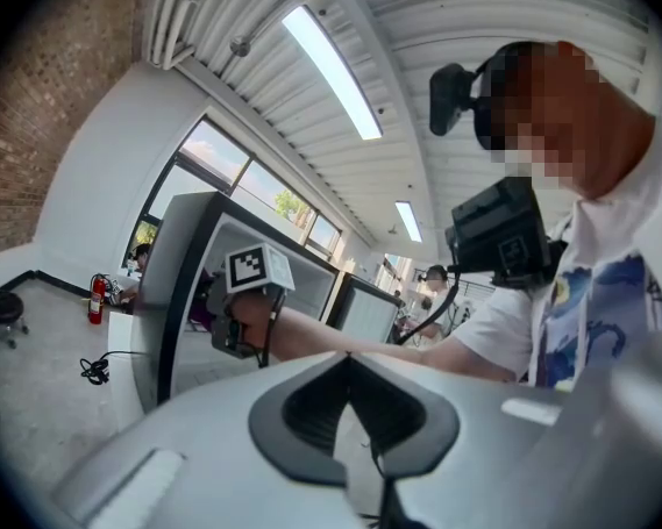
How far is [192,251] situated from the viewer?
0.187 meters

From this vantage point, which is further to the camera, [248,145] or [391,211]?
[391,211]

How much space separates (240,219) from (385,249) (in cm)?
417.1

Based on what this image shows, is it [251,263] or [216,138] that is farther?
[216,138]

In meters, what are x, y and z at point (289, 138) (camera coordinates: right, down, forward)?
(-0.606, -1.752, 2.129)

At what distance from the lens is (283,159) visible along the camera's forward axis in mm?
2376

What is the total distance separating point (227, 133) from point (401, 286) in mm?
4402

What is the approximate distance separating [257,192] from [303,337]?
2.836 metres

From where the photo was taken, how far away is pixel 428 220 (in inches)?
94.71

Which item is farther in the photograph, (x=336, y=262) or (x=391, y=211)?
(x=336, y=262)

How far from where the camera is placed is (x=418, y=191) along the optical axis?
2151 millimetres

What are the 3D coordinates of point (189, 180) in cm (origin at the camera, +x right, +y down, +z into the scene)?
(-176.6, -103.1, 174.0)

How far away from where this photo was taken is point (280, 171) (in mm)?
2545

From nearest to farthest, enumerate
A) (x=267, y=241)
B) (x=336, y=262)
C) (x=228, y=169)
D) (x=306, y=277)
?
(x=267, y=241) < (x=306, y=277) < (x=228, y=169) < (x=336, y=262)

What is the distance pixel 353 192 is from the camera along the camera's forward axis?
2900 millimetres

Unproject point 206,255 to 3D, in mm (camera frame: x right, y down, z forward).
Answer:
(-161, -12, 202)

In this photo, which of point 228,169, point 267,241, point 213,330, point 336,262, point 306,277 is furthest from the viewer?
point 336,262

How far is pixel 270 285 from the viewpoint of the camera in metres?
0.233

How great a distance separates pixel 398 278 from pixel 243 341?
13.753 feet

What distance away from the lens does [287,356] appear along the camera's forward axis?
218mm

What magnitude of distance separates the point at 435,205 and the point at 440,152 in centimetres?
92.0

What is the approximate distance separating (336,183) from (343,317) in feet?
9.225

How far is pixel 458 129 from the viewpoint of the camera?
1068 mm
